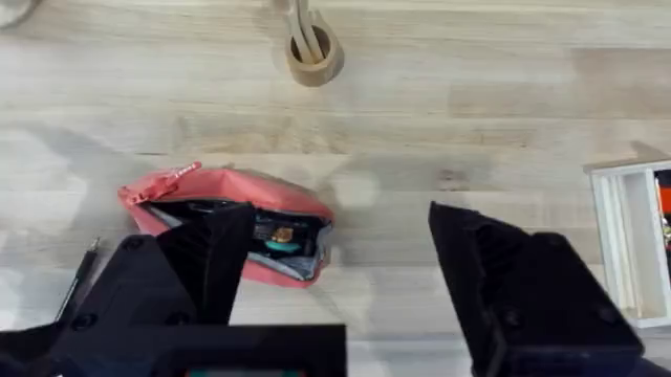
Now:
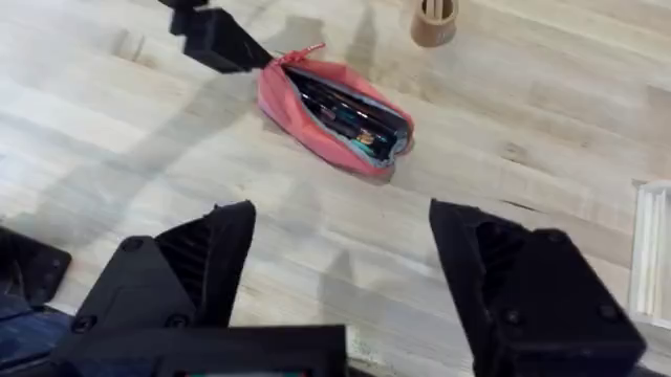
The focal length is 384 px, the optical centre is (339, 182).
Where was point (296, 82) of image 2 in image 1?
[169, 212]
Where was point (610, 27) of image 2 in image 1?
out of view
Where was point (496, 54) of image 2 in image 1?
[399, 68]
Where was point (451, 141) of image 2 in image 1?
[381, 192]
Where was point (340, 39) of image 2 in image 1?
[211, 111]
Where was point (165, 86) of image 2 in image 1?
[22, 245]
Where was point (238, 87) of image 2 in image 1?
[113, 215]
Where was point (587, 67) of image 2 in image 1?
[503, 49]
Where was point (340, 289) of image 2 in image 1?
out of view
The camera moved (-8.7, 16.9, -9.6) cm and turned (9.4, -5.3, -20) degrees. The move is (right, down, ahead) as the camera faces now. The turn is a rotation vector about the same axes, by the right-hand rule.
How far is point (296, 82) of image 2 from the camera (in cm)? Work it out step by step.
Same point in image 1: (169, 212)
Lens distortion: small
Without the rotation = (169, 212) rotated by (-9.4, 5.3, 20) degrees = (197, 220)
Disparity in y = 220 - 82 = 138 px
Pixels from centre = 220 - 182 = 38 px
Depth = (focal length * move down - pixels from centre * move ahead) / disparity = (384 * 16.9 - 38 * (-9.6)) / 138 = (6489.6 - (-364.8)) / 138 = 6854.4 / 138 = 49.7 cm
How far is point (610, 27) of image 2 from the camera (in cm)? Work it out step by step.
Same point in image 1: out of view, so can't triangulate
Estimated depth: about 58.2 cm
